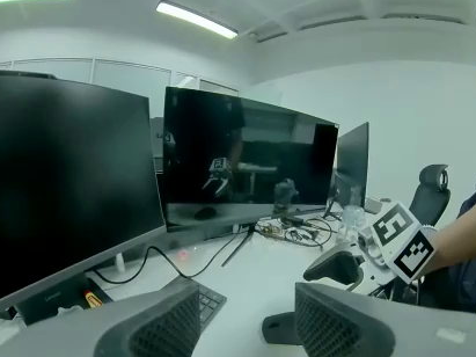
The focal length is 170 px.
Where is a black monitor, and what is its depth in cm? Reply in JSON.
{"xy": [241, 160], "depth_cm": 48.2}
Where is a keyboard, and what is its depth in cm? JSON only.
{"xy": [212, 303], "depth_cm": 33.1}
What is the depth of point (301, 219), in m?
0.804
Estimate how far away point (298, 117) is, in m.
0.527
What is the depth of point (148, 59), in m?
2.023
